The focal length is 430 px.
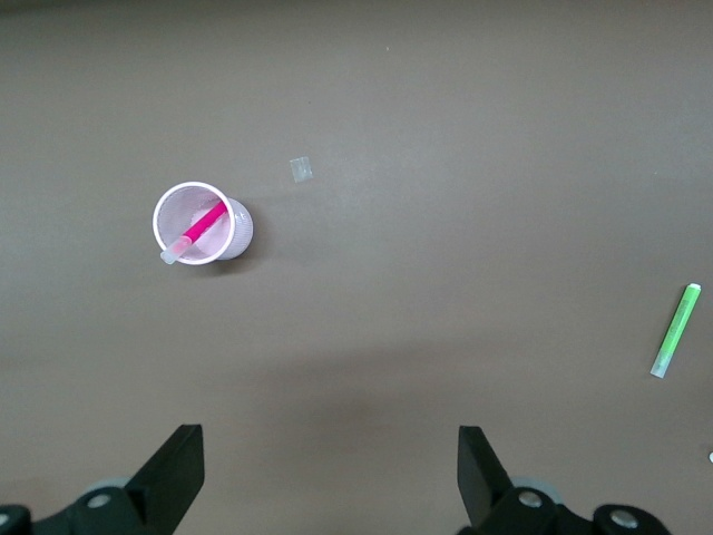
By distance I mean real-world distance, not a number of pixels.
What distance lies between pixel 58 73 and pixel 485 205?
1.861 ft

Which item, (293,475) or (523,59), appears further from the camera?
(293,475)

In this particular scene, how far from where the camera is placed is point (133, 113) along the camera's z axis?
545mm

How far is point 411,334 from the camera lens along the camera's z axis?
1.866 feet

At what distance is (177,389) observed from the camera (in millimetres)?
572

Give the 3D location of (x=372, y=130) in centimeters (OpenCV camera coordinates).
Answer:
(1.6, -18.0, 54.9)

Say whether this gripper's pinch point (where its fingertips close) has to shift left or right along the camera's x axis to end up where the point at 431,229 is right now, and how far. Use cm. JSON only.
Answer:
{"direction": "right", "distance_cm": 10.3}

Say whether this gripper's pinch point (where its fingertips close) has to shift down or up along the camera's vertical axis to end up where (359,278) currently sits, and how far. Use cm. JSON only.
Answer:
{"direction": "up", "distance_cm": 5.5}

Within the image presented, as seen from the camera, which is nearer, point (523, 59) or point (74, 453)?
point (523, 59)

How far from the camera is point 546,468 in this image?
583 millimetres

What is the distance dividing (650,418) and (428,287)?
0.35 m

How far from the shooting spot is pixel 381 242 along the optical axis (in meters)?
0.56

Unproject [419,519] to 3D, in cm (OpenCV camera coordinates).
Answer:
(8.1, 33.9, 58.7)

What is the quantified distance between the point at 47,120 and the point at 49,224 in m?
0.13

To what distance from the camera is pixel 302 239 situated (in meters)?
0.56

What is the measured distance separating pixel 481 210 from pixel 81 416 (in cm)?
59.7

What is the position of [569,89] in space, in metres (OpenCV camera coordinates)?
(0.267, -0.233, 0.546)

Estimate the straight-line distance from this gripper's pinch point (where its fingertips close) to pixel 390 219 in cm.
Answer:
41.7

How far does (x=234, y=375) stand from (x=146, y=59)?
16.49 inches

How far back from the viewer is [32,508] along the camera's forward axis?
583 millimetres

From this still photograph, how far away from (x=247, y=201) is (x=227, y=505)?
0.41 metres

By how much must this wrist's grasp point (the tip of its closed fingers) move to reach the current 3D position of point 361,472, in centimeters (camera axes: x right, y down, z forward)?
(1.2, 20.8, 41.8)

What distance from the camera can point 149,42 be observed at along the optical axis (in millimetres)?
539

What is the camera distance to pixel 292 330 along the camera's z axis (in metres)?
0.57
